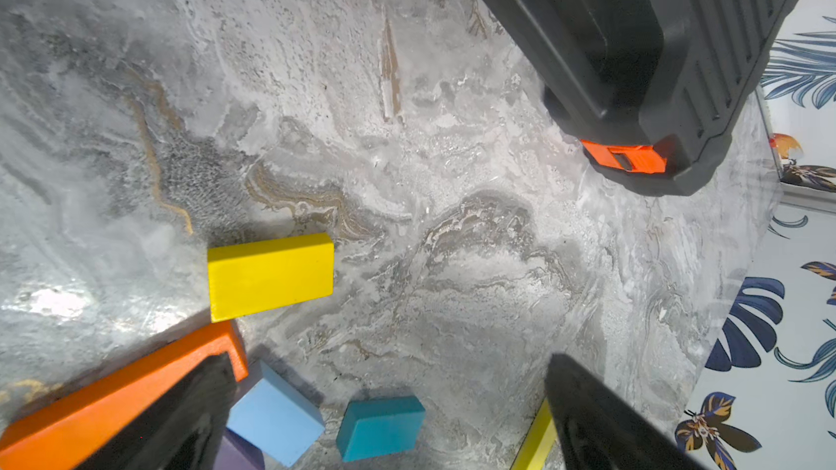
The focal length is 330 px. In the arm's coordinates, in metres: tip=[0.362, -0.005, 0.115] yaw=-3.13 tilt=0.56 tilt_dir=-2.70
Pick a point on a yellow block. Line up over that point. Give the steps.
Yellow block: pixel (272, 274)
Spot straight below the gripper: (303, 254)
Gap right in the picture ≈ -0.016 m
Gap up in the picture ≈ -0.006 m
Picture right, in the arm's axes = (cos(yaw), sin(yaw)) = (cos(-3.13), sin(-3.13)) = (-1.000, -0.012)
Picture up, in the arm's axes = (-sin(yaw), cos(yaw)) = (0.012, -1.000)
Move = gap right × picture right + gap up × picture up = -0.016 × (-1.000, -0.012) + (-0.006) × (0.012, -1.000) = (0.016, 0.006) m
New position = tip + move = (0.362, -0.005) + (0.016, 0.006) = (0.378, 0.001) m
Distance to move = √(0.016² + 0.006²) = 0.017 m
Lined up before moving (within 0.02 m)? 0.017 < 0.02, so yes
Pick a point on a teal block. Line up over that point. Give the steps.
Teal block: pixel (382, 425)
Spot straight below the gripper: (303, 254)
Gap right in the picture ≈ 0.046 m
Gap up in the picture ≈ -0.128 m
Picture right, in the arm's axes = (cos(yaw), sin(yaw)) = (cos(-3.13), sin(-3.13)) = (-1.000, -0.012)
Picture up, in the arm's axes = (-sin(yaw), cos(yaw)) = (0.012, -1.000)
Move = gap right × picture right + gap up × picture up = 0.046 × (-1.000, -0.012) + (-0.128) × (0.012, -1.000) = (-0.048, 0.127) m
New position = tip + move = (0.362, -0.005) + (-0.048, 0.127) = (0.314, 0.122) m
Distance to move = √((-0.048)² + 0.127²) = 0.136 m
Lined up before moving (within 0.02 m)? 0.136 ≥ 0.02, so no
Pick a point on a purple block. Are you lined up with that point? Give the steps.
Purple block: pixel (239, 460)
Spot straight below the gripper: (303, 254)
Gap right in the picture ≈ -0.040 m
Gap up in the picture ≈ -0.103 m
Picture right, in the arm's axes = (cos(yaw), sin(yaw)) = (cos(-3.13), sin(-3.13)) = (-1.000, -0.012)
Picture up, in the arm's axes = (-sin(yaw), cos(yaw)) = (0.012, -1.000)
Move = gap right × picture right + gap up × picture up = -0.040 × (-1.000, -0.012) + (-0.103) × (0.012, -1.000) = (0.039, 0.103) m
New position = tip + move = (0.362, -0.005) + (0.039, 0.103) = (0.401, 0.098) m
Distance to move = √(0.039² + 0.103²) = 0.110 m
Lined up (within 0.02 m)? 0.110 ≥ 0.02, so no
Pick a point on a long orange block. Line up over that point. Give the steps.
Long orange block: pixel (54, 439)
Spot straight below the gripper: (303, 254)
Gap right in the picture ≈ -0.106 m
Gap up in the picture ≈ -0.055 m
Picture right, in the arm's axes = (cos(yaw), sin(yaw)) = (cos(-3.13), sin(-3.13)) = (-1.000, -0.012)
Picture up, in the arm's axes = (-sin(yaw), cos(yaw)) = (0.012, -1.000)
Move = gap right × picture right + gap up × picture up = -0.106 × (-1.000, -0.012) + (-0.055) × (0.012, -1.000) = (0.105, 0.056) m
New position = tip + move = (0.362, -0.005) + (0.105, 0.056) = (0.467, 0.051) m
Distance to move = √(0.105² + 0.056²) = 0.119 m
Lined up before moving (within 0.02 m)? 0.119 ≥ 0.02, so no
